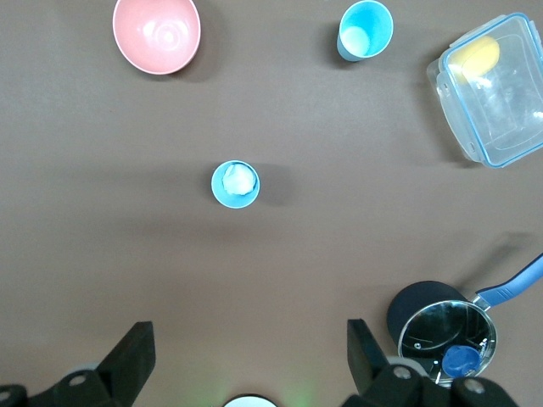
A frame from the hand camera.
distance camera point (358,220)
615 millimeters
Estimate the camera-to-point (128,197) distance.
611 millimeters
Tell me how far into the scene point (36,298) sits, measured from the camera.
663 millimeters
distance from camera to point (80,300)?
663 millimeters
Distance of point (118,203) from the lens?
614 millimeters
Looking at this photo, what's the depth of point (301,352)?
683 millimeters
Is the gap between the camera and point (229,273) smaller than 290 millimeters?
No
